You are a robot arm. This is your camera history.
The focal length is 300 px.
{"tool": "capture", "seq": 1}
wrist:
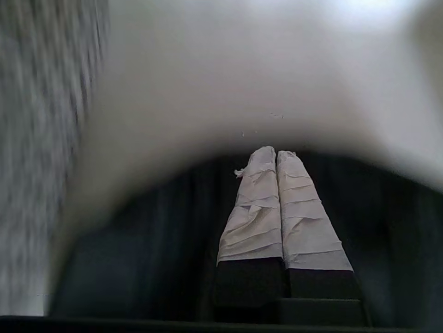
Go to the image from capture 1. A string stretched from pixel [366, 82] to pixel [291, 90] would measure 125 mm.
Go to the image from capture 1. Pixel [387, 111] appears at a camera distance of 450 mm.
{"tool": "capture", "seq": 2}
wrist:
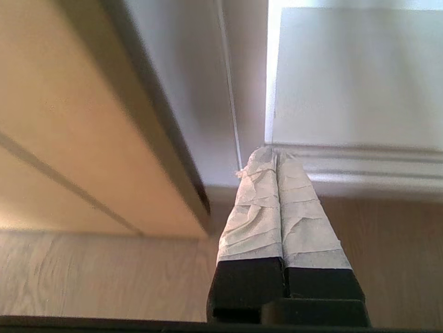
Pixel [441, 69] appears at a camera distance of 708 mm.
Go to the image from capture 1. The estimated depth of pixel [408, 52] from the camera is 419 mm.
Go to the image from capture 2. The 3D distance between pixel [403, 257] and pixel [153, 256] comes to 552 mm.
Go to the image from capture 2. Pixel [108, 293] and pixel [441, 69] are 964 mm apart.
